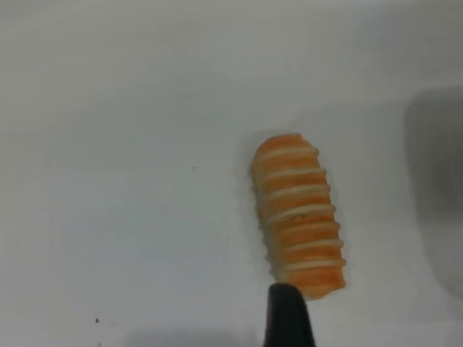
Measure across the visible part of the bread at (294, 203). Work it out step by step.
True size ≈ 14.6 cm
Edges: (277, 136), (318, 298)
Size in the image = √((318 - 277)² + (298 - 136)²) = 167 px
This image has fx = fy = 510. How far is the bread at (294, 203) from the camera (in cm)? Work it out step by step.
Distance from the camera = focal length · true size / size in the image = 510 · 14.6 / 167 = 44.6 cm
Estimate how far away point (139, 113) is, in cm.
50.0
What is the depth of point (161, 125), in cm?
49.6
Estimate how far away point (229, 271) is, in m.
0.454
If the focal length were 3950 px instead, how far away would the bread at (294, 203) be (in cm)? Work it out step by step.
Distance from the camera = focal length · true size / size in the image = 3950 · 14.6 / 167 = 345.3 cm
